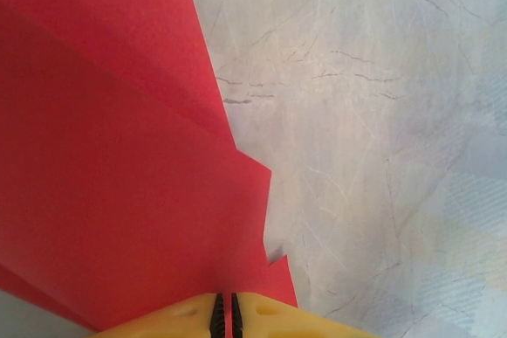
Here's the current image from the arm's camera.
> Camera view: the folded red paper at pixel (106, 162) left or right of the gripper?
left
> Looking at this photo, what's the depth of the folded red paper at pixel (106, 162)?
6.6 cm
> Where does the folded red paper at pixel (106, 162) lie vertically with respect to the gripper's line of approach, according to the wrist camera?
up by 4.6 cm
